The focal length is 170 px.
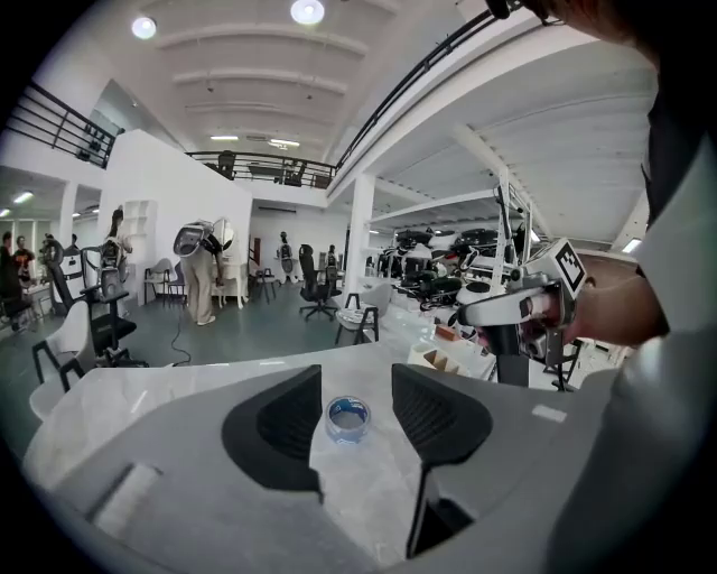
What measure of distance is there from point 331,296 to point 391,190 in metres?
2.48

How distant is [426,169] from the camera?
247.5cm

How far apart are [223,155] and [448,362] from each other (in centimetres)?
654.0

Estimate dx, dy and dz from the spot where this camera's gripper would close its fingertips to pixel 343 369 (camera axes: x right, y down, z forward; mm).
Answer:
(-57, 222, 394)

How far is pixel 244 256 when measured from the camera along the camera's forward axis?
2871 millimetres

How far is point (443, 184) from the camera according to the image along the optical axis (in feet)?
9.43

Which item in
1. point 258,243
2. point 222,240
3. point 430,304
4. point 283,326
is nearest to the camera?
point 430,304

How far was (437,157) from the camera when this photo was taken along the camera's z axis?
2038 millimetres

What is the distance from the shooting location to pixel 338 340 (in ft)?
6.93

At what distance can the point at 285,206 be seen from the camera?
470.2 cm

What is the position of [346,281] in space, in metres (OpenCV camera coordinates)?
(-0.207, -0.022, 2.862)

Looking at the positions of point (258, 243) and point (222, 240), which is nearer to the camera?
point (222, 240)

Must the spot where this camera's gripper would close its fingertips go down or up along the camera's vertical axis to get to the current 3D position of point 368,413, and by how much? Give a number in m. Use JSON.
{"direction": "down", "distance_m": 0.214}

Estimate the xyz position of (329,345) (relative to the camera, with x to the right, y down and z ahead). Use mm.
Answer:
(-356, 772, 1995)

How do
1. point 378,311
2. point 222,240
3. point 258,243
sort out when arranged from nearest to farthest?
point 378,311, point 222,240, point 258,243

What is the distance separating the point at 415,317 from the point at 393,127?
2516 mm

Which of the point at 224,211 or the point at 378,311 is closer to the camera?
the point at 378,311

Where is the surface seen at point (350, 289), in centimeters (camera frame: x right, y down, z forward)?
(-14.6, 10.9, 279.7)

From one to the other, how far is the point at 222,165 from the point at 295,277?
164.93 inches

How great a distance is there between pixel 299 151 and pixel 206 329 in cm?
818.9

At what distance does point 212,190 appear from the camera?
236.6 centimetres

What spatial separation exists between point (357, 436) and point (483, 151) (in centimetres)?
262.3

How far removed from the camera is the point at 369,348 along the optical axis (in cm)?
65.1

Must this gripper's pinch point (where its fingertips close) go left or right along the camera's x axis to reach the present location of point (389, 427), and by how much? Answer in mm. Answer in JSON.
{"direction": "right", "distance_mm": 59}

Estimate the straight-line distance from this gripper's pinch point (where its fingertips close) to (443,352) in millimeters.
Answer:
464

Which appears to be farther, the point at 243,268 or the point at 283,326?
the point at 243,268

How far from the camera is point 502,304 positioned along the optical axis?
14.4cm
